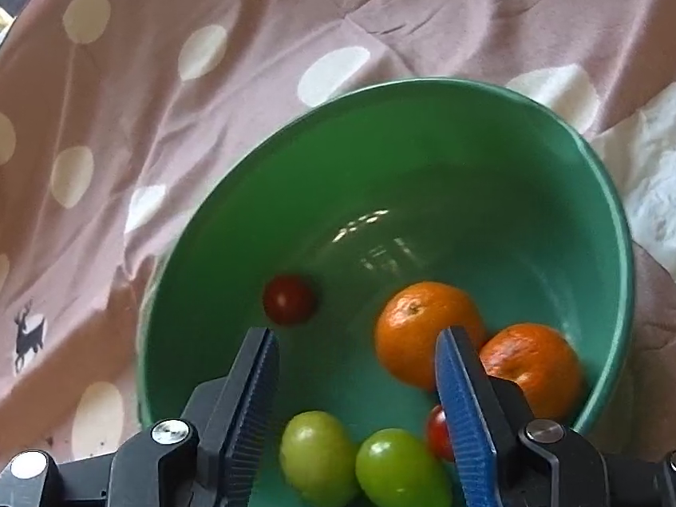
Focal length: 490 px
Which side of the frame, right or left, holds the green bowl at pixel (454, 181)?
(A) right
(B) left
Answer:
(A) right
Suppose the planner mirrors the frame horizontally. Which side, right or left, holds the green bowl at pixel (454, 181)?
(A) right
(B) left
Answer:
(B) left
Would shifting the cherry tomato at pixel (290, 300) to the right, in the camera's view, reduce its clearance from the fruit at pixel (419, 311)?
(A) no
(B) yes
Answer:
(B) yes
